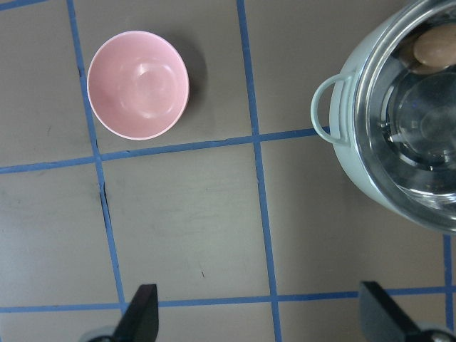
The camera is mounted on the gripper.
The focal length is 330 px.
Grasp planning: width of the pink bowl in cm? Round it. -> About 13cm
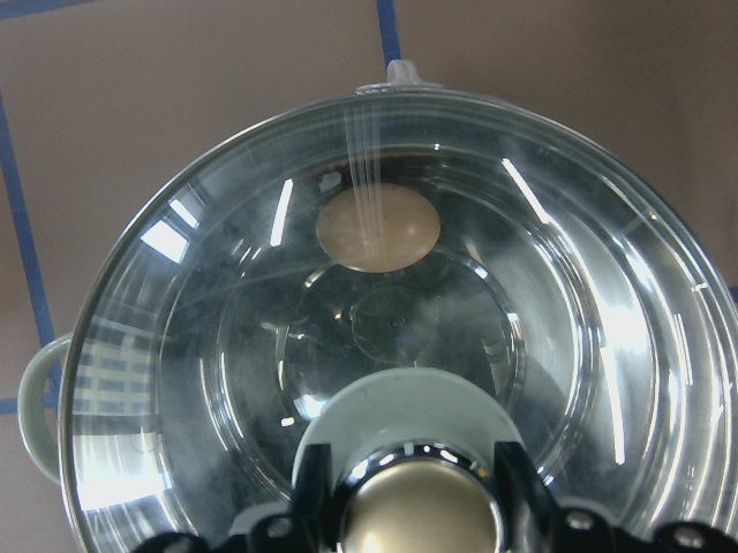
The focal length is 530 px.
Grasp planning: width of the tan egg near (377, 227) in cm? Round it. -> About 6cm
